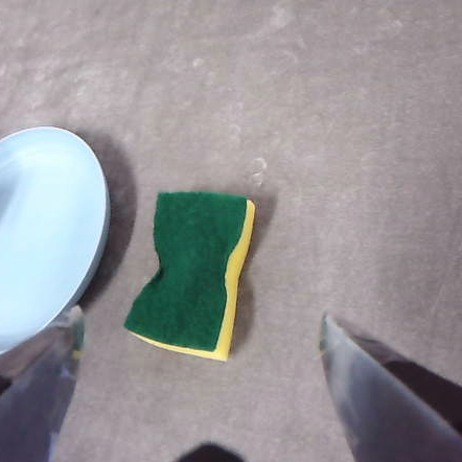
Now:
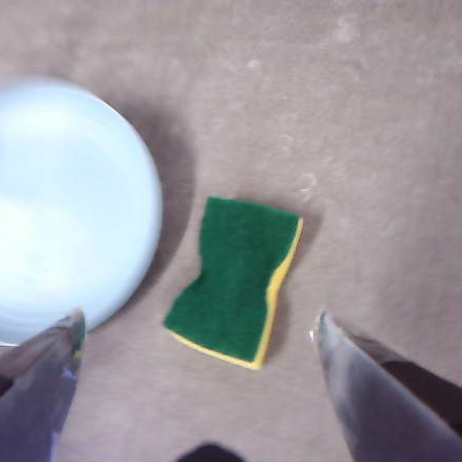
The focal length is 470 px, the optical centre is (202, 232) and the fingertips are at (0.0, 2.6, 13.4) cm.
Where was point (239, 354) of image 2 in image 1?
[200, 345]
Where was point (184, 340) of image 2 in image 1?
[145, 337]
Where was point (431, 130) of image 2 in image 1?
[372, 96]
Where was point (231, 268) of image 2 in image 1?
[185, 258]
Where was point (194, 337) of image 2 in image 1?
[155, 333]
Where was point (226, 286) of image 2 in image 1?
[182, 278]
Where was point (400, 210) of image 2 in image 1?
[352, 180]
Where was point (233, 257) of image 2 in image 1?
[186, 247]
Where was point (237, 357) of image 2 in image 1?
[199, 348]
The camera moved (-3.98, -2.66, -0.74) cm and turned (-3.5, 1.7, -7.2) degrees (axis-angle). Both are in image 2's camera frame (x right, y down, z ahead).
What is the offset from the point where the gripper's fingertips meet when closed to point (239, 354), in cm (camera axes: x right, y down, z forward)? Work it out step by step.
Match in image 1: (200, 345)
Lens distortion: small
Without the rotation = (200, 345) rotated by (3.5, -1.7, 7.2) degrees = (174, 313)
Shift in x = 174 − 239 = -65 px
Pixels from centre = 174 − 202 = -28 px
Depth = (focal length × move right − pixels from centre × move ahead) / shift = (470 × (-3.98) − (-28) × (-0.74)) / (-65) = (-1870.6 − 20.72) / (-65) = -1891.32 / (-65) = 29.1 cm
Right of the camera = (x − centre x) × depth / focal length = (239 − 202) × 29.1 / 470 = 2.3 cm
Down from the camera = (y − centre y) × depth / focal length = (354 − 232) × 29.1 / 470 = 7.6 cm
From the fingertips = (right, down, depth) − fingertips = (2.3, 7.6, 29.1) − (0.0, 2.6, 13.4) = (2.3, 5.0, 15.7) cm
If I closed now, would that point be between the fingertips? no
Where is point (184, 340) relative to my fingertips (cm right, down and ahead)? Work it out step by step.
Match in image 1: (145, 337)
Lens distortion: small
Without the rotation = (145, 337) rotated by (3.5, -1.7, 7.2) degrees = (121, 299)
Shift in x = 121 − 184 = -63 px
Pixels from centre = 121 − 202 = -81 px
Depth = (focal length × move right − pixels from centre × move ahead) / shift = (470 × (-3.98) − (-81) × (-0.74)) / (-63) = (-1870.6 − 59.94) / (-63) = -1930.54 / (-63) = 30.6 cm
Right of the camera = (x − centre x) × depth / focal length = (184 − 202) × 30.6 / 470 = -1.2 cm
Down from the camera = (y − centre y) × depth / focal length = (340 − 232) × 30.6 / 470 = 7.0 cm
From the fingertips = (right, down, depth) − fingertips = (-1.2, 7.0, 30.6) − (0.0, 2.6, 13.4) = (-1.2, 4.4, 17.2) cm
If I closed now, would that point be between the fingertips? no
